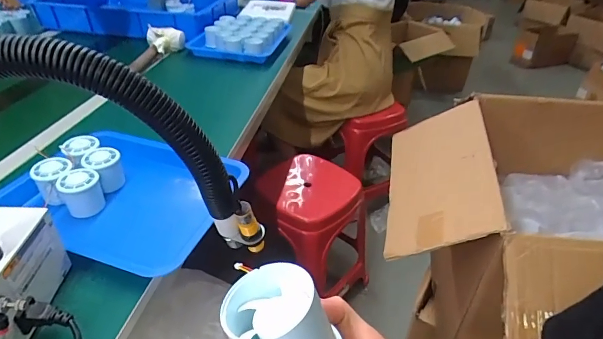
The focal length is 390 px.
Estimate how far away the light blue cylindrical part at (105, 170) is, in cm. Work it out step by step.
Opposite edges: (90, 150), (121, 188)
Actual size ~ 7.9 cm
Size in the image = sqrt((121 - 90)**2 + (188 - 150)**2) = 49 px
Depth = focal length * actual size / size in the image = 390 * 7.9 / 49 = 62.9 cm
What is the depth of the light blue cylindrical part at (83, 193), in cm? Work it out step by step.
Opposite edges: (58, 193), (103, 193)
Actual size ~ 7.0 cm
Size in the image = 103 - 58 = 45 px
Depth = focal length * actual size / size in the image = 390 * 7.0 / 45 = 60.7 cm
